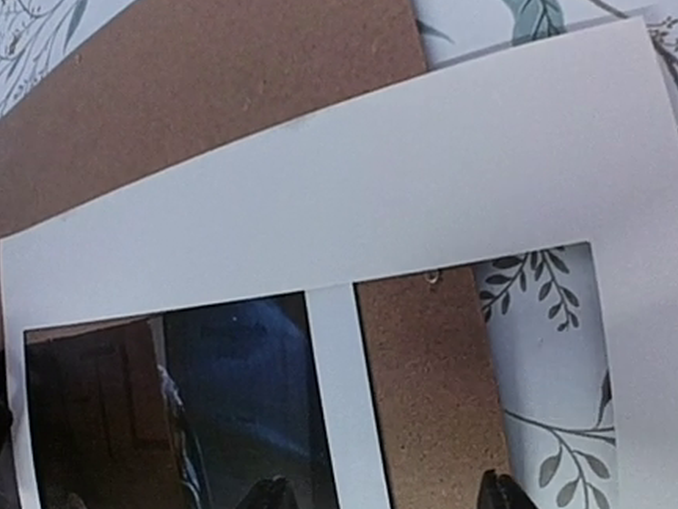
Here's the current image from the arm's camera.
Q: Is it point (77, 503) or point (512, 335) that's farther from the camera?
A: Point (77, 503)
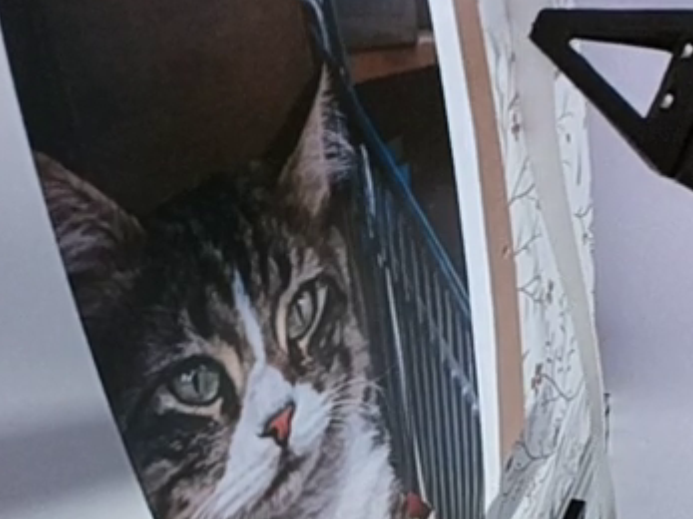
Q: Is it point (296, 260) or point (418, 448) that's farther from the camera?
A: Point (418, 448)
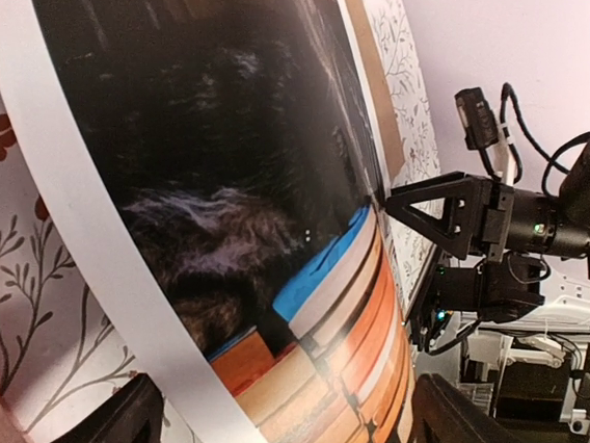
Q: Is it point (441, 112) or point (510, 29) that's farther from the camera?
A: Point (441, 112)
